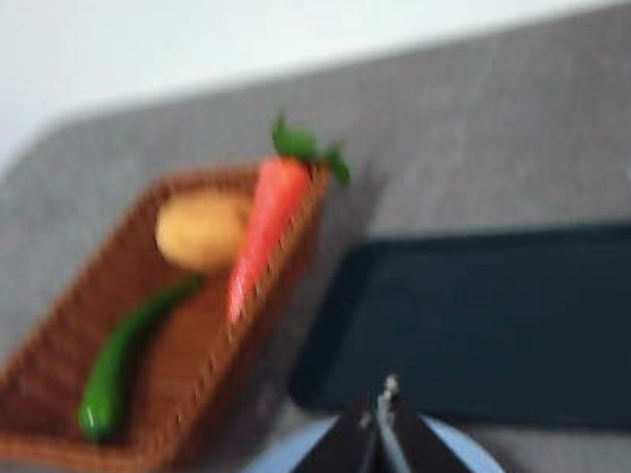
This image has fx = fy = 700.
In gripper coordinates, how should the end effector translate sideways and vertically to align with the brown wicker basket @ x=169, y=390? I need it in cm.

Left 15.2 cm / down 19.3 cm

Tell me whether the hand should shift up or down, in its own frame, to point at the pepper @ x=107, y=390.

Down

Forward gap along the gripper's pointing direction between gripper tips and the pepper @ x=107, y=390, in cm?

31.7 cm

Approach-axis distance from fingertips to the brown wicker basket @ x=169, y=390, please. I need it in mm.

335 mm

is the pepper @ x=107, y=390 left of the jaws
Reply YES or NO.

YES

